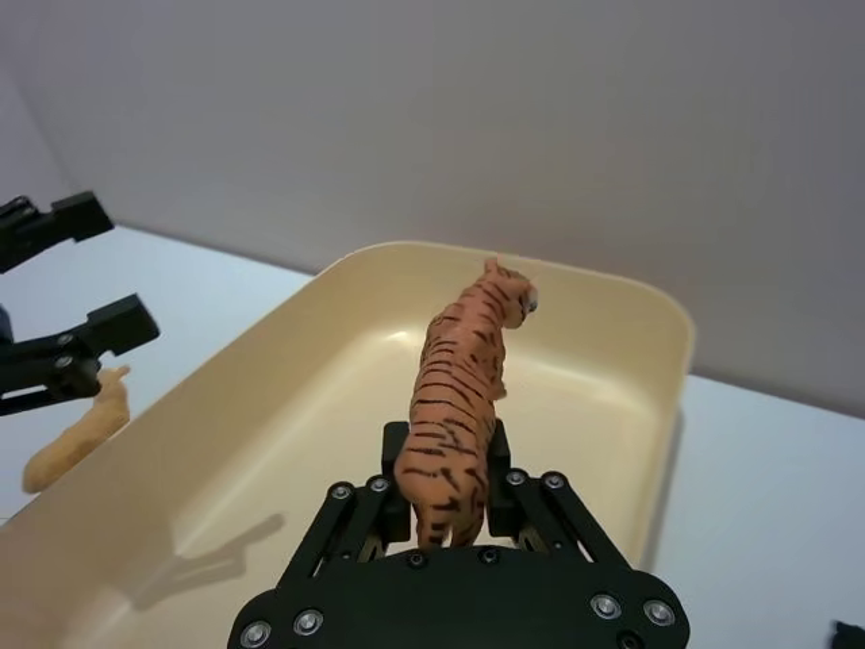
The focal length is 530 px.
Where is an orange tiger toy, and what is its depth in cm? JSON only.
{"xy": [439, 469], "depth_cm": 14.2}
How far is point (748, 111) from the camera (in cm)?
26.4
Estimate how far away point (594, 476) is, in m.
0.305
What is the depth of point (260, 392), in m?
0.344
